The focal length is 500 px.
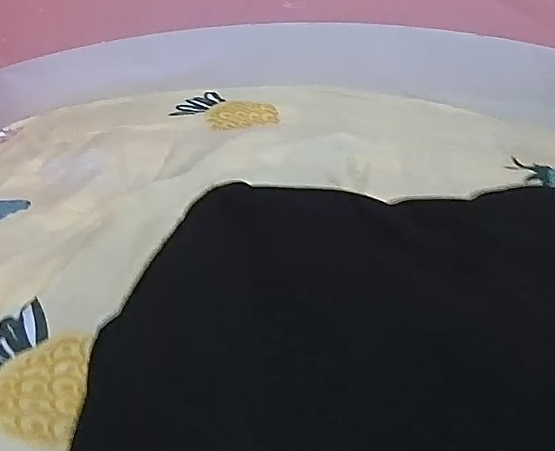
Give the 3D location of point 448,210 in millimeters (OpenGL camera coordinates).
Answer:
(108, 12, -310)

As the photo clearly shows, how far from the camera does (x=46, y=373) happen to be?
0.283 meters

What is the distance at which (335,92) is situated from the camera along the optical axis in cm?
83.1

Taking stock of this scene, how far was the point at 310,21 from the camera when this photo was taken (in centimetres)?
80.4

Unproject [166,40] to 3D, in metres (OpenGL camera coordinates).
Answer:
(-0.202, 0.335, -0.835)

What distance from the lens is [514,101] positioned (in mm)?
810

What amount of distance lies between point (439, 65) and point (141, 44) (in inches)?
20.18

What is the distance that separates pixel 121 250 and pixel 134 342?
0.212 m

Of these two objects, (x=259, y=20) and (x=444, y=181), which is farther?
(x=259, y=20)

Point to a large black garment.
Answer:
[455, 392]

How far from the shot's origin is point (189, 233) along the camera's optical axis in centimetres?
30.9

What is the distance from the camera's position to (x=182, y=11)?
32.04 inches

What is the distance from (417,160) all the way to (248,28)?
390 millimetres

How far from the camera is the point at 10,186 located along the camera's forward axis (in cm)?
60.2

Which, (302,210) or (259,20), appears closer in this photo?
(302,210)

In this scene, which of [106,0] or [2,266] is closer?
[2,266]

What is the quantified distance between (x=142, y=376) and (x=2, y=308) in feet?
0.738

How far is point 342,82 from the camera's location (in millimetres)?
842
